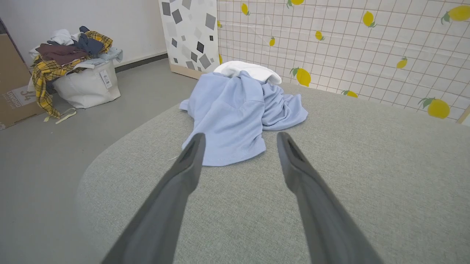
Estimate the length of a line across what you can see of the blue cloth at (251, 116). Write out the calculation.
Physical span ≈ 21.0 cm
Edges: (194, 120), (307, 113)
Apparent span = √((307 - 194)² + (120 - 113)²) = 113 px
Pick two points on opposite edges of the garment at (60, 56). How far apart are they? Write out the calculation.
Physical span ≈ 9.8 cm
Edges: (60, 64), (62, 45)
Apparent span = √((62 - 60)² + (64 - 45)²) = 19 px
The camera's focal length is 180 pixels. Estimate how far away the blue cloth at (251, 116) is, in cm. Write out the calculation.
Distance = focal length · physical span / apparent span = 180 · 21.0 / 113 = 33.5 cm
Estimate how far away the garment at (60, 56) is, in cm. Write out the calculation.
Distance = focal length · physical span / apparent span = 180 · 9.8 / 19 = 92.8 cm
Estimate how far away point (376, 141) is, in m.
0.293
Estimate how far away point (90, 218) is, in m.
0.226
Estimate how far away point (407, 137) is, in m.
0.302
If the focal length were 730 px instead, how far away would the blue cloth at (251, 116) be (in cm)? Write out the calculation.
Distance = focal length · physical span / apparent span = 730 · 21.0 / 113 = 135.7 cm
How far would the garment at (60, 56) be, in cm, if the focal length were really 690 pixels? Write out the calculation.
Distance = focal length · physical span / apparent span = 690 · 9.8 / 19 = 355.9 cm
